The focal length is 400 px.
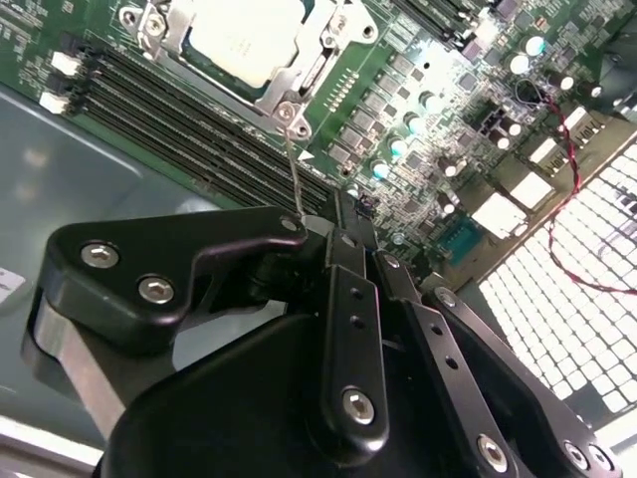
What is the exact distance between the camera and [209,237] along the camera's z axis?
0.090m

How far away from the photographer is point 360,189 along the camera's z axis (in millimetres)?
221

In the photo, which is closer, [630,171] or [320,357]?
[320,357]

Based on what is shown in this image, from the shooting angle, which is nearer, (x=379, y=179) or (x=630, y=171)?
(x=630, y=171)

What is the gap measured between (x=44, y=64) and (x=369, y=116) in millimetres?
161

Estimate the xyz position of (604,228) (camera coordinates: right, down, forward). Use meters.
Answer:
(0.117, -0.003, 0.158)

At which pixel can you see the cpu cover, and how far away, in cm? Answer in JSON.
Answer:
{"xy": [304, 75], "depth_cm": 18.6}

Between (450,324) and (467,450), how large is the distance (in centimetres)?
4.9

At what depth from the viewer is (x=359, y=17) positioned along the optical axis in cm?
17.6

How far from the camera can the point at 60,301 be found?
0.068 metres

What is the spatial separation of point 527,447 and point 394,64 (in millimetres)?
160

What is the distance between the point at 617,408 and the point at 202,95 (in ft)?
0.685

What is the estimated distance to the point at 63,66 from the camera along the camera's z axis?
0.173 metres

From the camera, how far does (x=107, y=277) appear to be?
0.068 meters

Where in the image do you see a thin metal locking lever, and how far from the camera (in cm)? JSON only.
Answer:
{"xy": [296, 182], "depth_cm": 21.4}

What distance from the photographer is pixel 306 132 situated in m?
0.205

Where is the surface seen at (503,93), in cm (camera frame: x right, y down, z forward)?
(9.2, -7.1, 19.3)

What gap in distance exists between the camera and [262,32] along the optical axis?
0.573 ft

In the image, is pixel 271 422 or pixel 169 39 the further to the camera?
pixel 169 39
